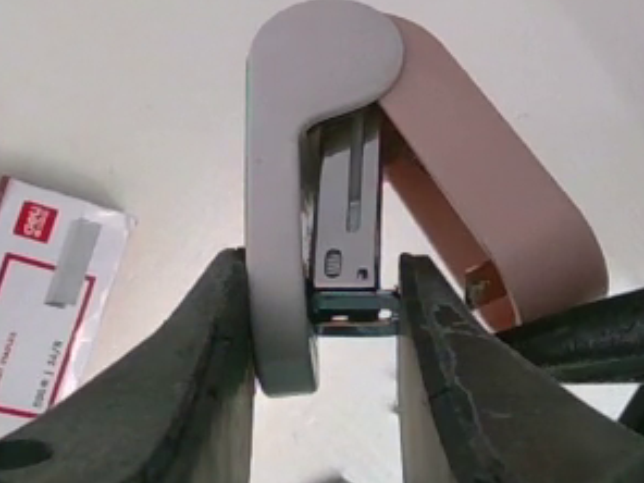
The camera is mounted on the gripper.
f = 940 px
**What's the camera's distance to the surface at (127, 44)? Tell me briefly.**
In this image, the depth of the surface at (127, 44) is roughly 282mm.

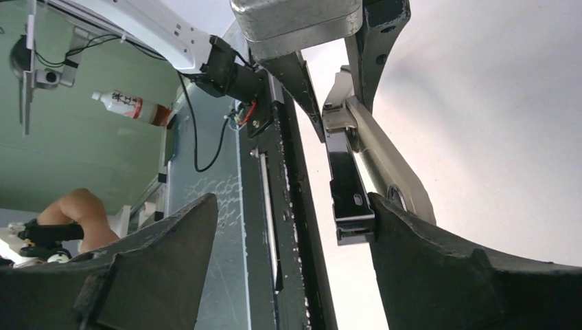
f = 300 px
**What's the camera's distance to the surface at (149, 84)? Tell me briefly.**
In this image, the depth of the surface at (149, 84) is roughly 1155mm.

